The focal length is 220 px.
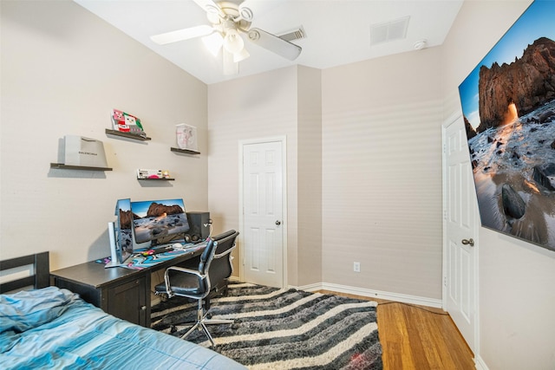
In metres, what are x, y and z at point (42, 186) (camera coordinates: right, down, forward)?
(-1.84, 0.01, 1.70)

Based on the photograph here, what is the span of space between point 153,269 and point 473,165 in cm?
258

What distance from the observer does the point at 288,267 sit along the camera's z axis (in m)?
2.93

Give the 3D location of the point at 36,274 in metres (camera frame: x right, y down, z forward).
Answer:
(-1.78, 0.66, 1.61)

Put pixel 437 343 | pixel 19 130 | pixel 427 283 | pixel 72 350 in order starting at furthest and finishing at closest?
pixel 427 283 → pixel 437 343 → pixel 19 130 → pixel 72 350

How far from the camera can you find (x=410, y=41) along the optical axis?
96.1 inches

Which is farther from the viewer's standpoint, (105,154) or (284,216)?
(284,216)

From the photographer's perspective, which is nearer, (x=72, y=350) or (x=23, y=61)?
(x=72, y=350)

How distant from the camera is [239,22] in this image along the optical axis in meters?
1.62

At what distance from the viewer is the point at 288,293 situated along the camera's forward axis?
2820 mm

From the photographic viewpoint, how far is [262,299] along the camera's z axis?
2.69m

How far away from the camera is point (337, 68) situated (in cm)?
296

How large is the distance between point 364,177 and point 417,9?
5.68 feet

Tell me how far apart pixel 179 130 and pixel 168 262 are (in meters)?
1.73

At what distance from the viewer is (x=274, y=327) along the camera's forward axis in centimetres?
214

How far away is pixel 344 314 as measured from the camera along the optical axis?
2.35 m

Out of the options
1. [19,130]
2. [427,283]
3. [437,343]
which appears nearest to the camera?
[19,130]

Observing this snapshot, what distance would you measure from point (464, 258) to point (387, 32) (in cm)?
237

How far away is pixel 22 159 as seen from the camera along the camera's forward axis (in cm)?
160

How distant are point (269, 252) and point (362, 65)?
280 centimetres

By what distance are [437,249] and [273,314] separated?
200 cm

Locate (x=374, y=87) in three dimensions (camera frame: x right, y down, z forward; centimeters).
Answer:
(124, -125, 278)

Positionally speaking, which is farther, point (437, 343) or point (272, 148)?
point (272, 148)
